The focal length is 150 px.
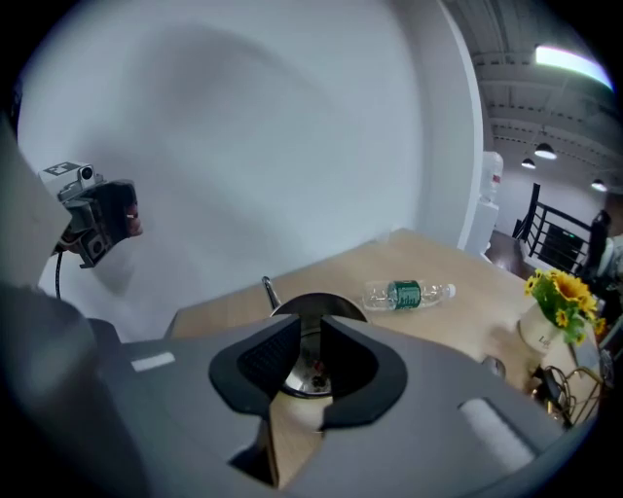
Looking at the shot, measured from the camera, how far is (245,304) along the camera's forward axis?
0.355 metres

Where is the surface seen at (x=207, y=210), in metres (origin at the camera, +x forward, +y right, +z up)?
(0.299, -0.248, 0.084)

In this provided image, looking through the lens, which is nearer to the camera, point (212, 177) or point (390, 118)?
point (212, 177)

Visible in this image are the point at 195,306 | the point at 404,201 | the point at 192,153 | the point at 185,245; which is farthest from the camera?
the point at 404,201

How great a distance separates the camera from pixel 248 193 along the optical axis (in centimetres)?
33.0

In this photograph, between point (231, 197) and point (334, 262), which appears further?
point (334, 262)

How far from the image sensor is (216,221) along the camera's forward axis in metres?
0.317

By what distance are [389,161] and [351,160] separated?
0.209 metres

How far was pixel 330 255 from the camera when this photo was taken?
527 millimetres

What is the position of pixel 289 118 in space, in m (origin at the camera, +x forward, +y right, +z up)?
(0.298, -0.058, 0.322)

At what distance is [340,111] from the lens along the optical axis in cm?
34.3

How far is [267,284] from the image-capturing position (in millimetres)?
187

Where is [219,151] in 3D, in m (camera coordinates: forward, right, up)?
(0.262, -0.209, 0.213)

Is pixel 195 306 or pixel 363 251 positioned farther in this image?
pixel 363 251

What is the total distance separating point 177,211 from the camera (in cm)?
26.3

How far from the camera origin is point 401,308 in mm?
274

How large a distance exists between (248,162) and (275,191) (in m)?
0.096

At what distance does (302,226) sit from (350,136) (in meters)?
0.325

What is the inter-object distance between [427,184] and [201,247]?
1.103 m

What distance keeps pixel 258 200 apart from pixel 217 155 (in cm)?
14.5

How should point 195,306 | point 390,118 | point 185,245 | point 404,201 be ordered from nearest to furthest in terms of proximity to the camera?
point 185,245 < point 195,306 < point 390,118 < point 404,201

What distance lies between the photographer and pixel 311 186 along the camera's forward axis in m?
0.398

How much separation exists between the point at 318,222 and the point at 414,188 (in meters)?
0.584
